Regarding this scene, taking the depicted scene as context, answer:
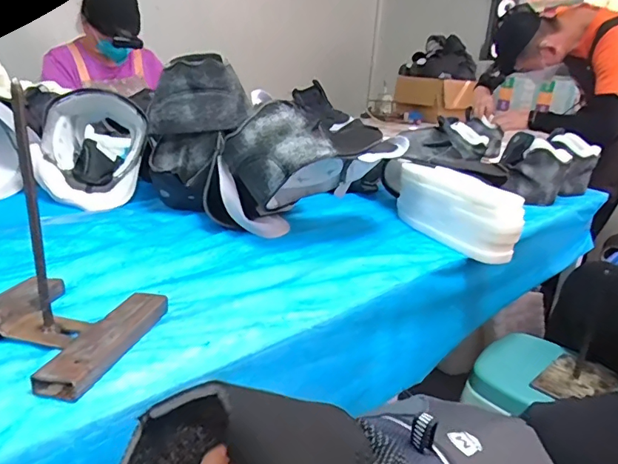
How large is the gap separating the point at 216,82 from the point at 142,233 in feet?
0.900

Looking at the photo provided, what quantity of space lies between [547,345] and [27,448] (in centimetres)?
108.6

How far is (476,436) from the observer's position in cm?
27.9

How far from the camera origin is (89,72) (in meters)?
1.815

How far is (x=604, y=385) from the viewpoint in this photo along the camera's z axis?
0.948 metres

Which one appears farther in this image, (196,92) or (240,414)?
(196,92)

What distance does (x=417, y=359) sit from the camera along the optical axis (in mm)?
742

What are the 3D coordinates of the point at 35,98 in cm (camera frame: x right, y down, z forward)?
(-55.8, -27.2, 103.1)

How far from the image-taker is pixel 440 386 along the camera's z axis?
1.580 metres

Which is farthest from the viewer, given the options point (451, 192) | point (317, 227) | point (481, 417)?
point (317, 227)

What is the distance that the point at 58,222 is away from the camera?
801 mm

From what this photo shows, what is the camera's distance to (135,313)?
515 mm

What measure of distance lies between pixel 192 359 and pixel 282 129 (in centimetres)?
36.8

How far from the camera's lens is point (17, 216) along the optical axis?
788 mm

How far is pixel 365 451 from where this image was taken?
22.8 centimetres

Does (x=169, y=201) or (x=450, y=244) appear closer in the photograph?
(x=450, y=244)

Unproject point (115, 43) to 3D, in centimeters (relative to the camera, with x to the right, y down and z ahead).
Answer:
(-65.4, -64.1, 169.8)

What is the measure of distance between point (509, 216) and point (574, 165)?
0.602 metres

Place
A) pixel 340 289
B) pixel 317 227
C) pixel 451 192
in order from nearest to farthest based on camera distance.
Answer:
pixel 340 289, pixel 451 192, pixel 317 227

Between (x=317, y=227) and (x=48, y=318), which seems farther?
(x=317, y=227)

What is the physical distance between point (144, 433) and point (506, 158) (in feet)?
3.749

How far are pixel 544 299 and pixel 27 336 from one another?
1.694 m

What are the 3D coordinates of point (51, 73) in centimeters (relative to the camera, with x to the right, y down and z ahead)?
(-90.2, -55.8, 176.8)
